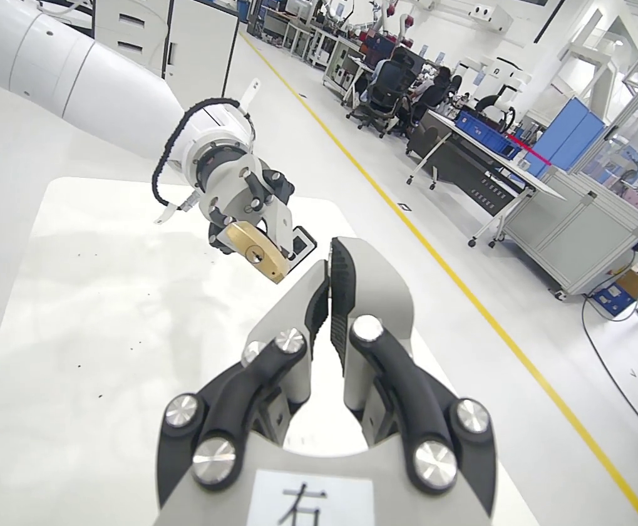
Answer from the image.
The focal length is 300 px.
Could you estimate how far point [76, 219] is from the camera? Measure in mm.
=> approximately 473 mm
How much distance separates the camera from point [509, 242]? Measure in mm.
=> approximately 3158 mm
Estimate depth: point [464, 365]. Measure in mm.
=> approximately 1637 mm
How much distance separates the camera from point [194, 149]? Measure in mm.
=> approximately 316 mm
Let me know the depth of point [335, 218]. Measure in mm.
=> approximately 737 mm
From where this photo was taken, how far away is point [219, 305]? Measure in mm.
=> approximately 449 mm
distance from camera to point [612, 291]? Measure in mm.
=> approximately 2836 mm
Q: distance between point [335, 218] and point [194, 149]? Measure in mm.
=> approximately 459 mm
